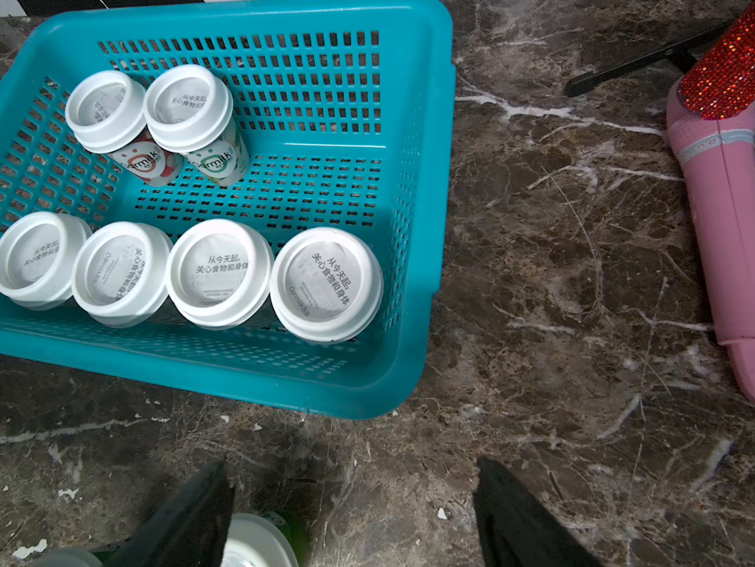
Query: Robot: what's my move to the pink handle in my own frame, on all axes? Answer in a sentence.
Result: Move the gripper 26.5 centimeters to the right, 7.4 centimeters up and 19.4 centimeters forward.
Query: Lateral shift needed to align the end effector with the yogurt cup seen at <105, 121>? Answer in a sentence.
Result: My estimate is 20.0 centimeters to the left.
Query: How far past the fingertips, in the pointing direction, is the yogurt cup seen at <105, 121>? Tell me briefly.
Result: About 22.4 centimeters along the axis.
Query: Is the turquoise basket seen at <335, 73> positioned less than 20 centimeters from the arm's fingertips?
Result: no
